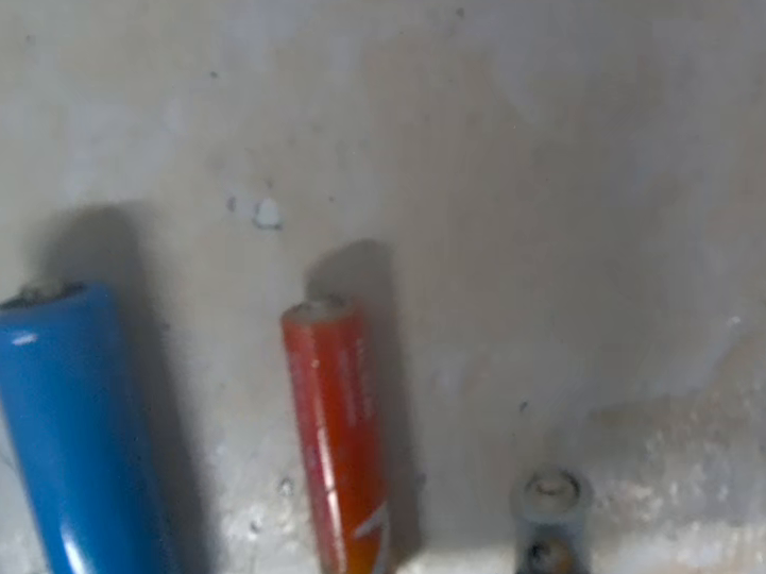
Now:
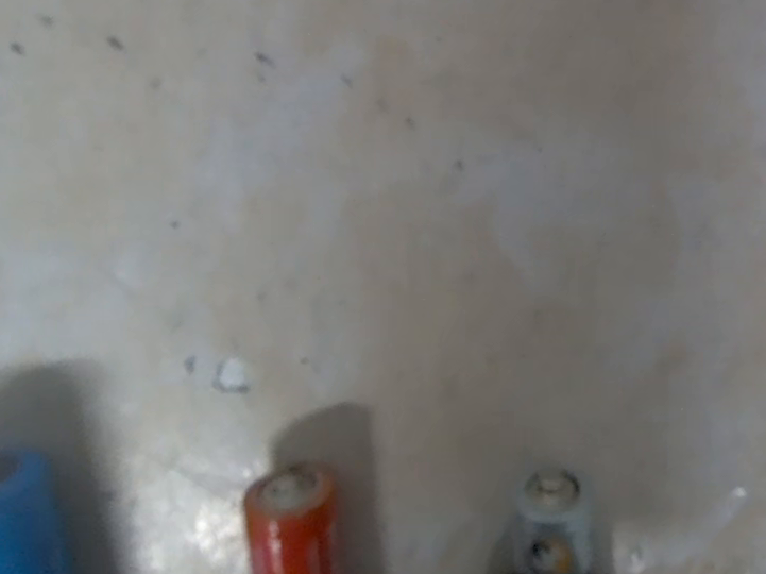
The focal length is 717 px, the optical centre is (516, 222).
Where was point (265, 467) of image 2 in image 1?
[300, 299]
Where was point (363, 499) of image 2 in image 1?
[388, 328]
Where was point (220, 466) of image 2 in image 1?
[262, 298]
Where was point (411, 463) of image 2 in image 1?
[430, 296]
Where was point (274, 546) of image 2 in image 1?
[309, 353]
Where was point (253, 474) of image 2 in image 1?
[291, 306]
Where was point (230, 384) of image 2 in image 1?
[266, 222]
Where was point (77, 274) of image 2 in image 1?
[130, 123]
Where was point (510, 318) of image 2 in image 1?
[513, 156]
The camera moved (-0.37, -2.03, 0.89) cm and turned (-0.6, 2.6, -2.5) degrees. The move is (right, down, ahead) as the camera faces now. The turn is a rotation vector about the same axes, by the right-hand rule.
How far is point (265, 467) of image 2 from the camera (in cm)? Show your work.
Same point in image 1: (300, 299)
Lens distortion: small, but non-square pixels can throw off triangulation
Depth by eye ≈ 8.7 cm
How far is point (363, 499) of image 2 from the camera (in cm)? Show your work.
Same point in image 1: (388, 328)
Lens distortion: small, but non-square pixels can throw off triangulation
Depth by eye ≈ 8.9 cm
